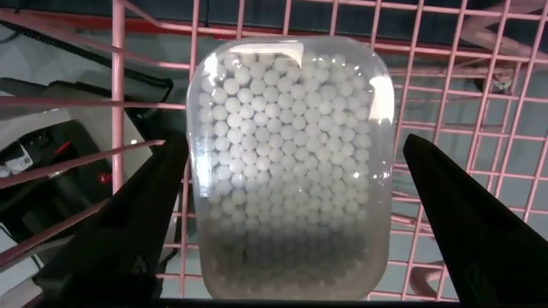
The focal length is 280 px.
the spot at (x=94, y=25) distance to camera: 663 millimeters
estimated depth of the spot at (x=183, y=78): 709 millimeters
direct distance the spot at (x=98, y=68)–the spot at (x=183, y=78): 208 millimeters
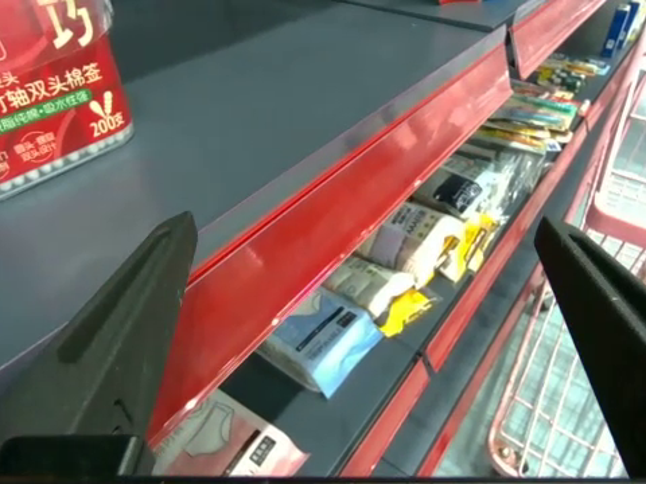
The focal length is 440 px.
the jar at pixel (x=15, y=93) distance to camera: 164 millimeters
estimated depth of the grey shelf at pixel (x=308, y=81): 257 millimeters
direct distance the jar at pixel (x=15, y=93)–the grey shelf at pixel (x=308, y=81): 144 millimeters
